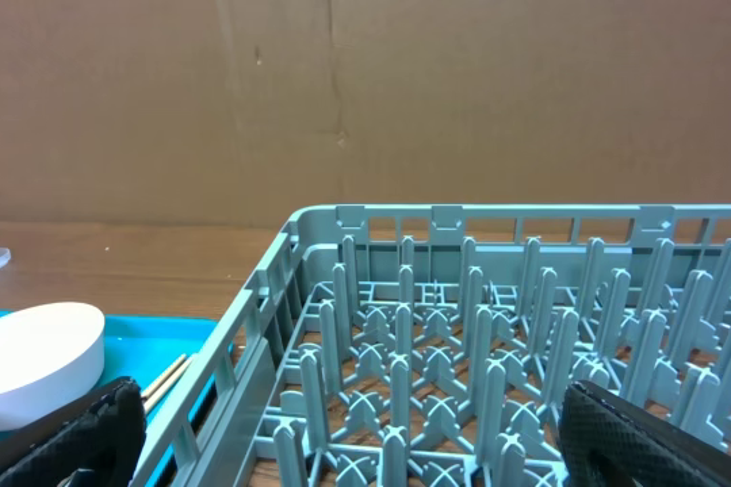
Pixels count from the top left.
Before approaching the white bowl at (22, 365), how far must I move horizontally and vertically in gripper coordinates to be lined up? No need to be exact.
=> left by 28 cm, down by 18 cm
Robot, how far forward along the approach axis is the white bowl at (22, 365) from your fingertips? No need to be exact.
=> 22 cm
